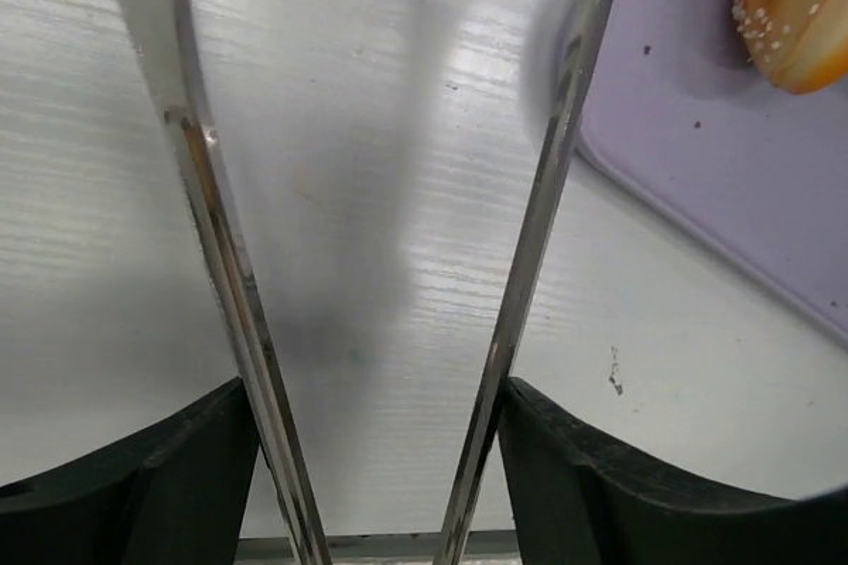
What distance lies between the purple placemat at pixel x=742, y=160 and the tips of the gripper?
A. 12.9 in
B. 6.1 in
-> B. 6.1 in
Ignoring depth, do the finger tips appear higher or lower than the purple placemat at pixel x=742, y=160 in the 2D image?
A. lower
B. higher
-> A. lower
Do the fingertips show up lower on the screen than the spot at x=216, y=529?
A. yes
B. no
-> B. no
